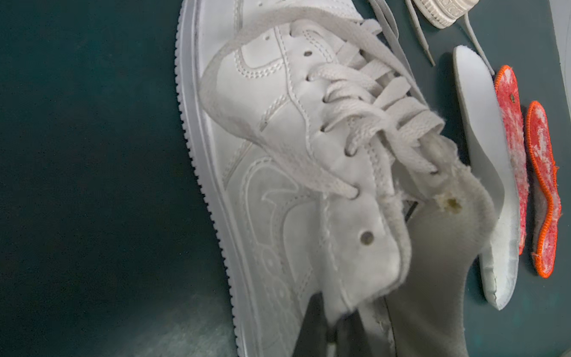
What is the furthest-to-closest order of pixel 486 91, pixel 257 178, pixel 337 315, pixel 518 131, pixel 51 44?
pixel 518 131 > pixel 486 91 > pixel 51 44 > pixel 257 178 > pixel 337 315

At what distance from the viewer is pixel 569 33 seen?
485mm

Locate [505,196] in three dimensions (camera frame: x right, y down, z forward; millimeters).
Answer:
(217, 17, 254)

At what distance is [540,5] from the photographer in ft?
1.56

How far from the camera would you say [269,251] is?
0.12 meters

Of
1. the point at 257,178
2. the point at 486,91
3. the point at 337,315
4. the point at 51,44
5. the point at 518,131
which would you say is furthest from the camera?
the point at 518,131

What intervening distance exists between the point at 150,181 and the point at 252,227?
0.207 feet

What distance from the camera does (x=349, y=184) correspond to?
8.9 cm

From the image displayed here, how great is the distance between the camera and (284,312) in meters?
0.12

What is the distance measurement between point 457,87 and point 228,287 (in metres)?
0.27

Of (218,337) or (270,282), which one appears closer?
(270,282)

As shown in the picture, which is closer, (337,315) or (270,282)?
(337,315)

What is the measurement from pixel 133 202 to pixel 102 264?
2.7 centimetres

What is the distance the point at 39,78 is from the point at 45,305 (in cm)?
8.7

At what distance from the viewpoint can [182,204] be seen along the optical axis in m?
0.16

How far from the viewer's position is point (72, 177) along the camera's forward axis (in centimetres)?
14.0

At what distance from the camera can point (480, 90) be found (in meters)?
0.28

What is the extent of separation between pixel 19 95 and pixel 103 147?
0.03 m

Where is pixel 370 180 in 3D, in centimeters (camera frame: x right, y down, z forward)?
(2.7, 0.0, 8.9)

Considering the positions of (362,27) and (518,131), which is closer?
(362,27)

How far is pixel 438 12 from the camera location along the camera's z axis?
258mm

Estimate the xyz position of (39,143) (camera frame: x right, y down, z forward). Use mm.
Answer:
(-99, -14, 136)

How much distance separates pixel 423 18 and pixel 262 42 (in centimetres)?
24.1
